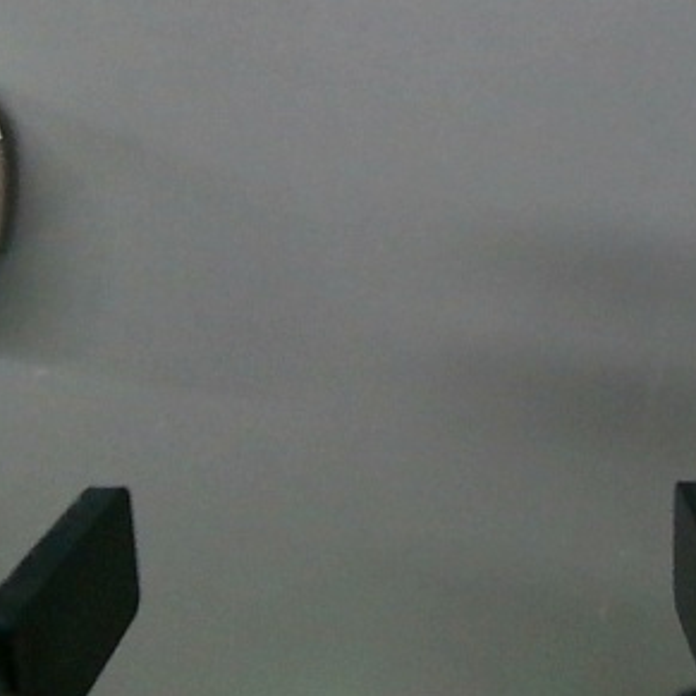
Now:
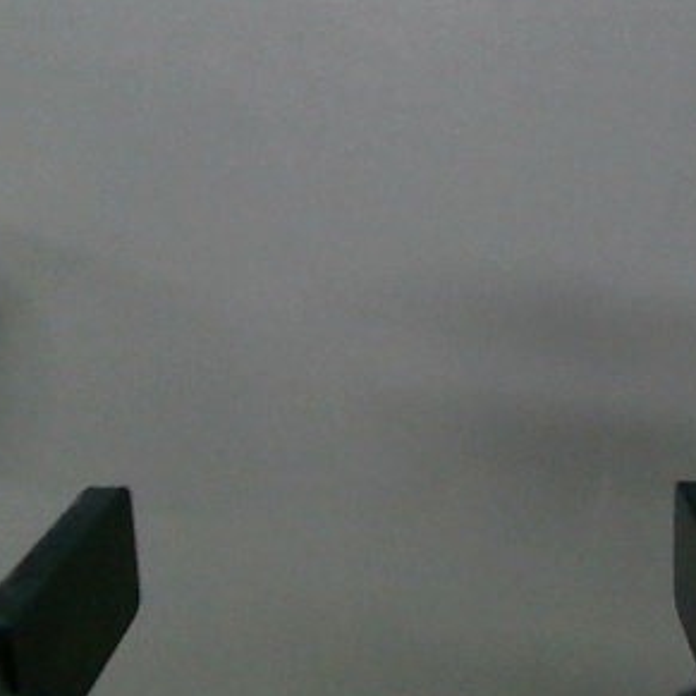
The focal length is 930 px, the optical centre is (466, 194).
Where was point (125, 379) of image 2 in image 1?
[181, 263]
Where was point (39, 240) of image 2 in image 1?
[93, 125]
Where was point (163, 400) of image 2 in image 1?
[219, 284]
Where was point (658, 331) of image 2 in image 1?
out of view
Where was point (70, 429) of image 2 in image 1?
[129, 312]
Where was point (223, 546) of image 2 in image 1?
[280, 426]
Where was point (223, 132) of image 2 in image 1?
[273, 14]
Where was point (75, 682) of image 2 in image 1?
on the gripper
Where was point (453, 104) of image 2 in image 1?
out of view
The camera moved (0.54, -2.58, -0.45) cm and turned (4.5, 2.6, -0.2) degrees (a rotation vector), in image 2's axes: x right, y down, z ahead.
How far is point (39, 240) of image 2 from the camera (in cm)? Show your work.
Match in image 1: (93, 125)
Lens distortion: small
With the camera's turn undone = (93, 125) rotated by (-4.5, -2.6, 0.2) degrees = (44, 196)
Shift in y = 196 - 240 = -44 px
Pixels from centre = 196 - 194 = 2 px
Depth = (focal length * move down - pixels from centre * move ahead) / shift = (930 * (-2.58) - 2 * (-0.45)) / (-44) = (-2399.4 - (-0.9)) / (-44) = -2398.5 / (-44) = 54.5 cm
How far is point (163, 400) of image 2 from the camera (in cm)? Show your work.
Match in image 1: (219, 284)
Lens distortion: small
With the camera's turn undone = (219, 284) rotated by (-4.5, -2.6, 0.2) degrees = (170, 359)
Shift in y = 359 - 400 = -41 px
Pixels from centre = 359 - 194 = 165 px
Depth = (focal length * move down - pixels from centre * move ahead) / shift = (930 * (-2.58) - 165 * (-0.45)) / (-41) = (-2399.4 - (-74.25)) / (-41) = -2325.15 / (-41) = 56.7 cm
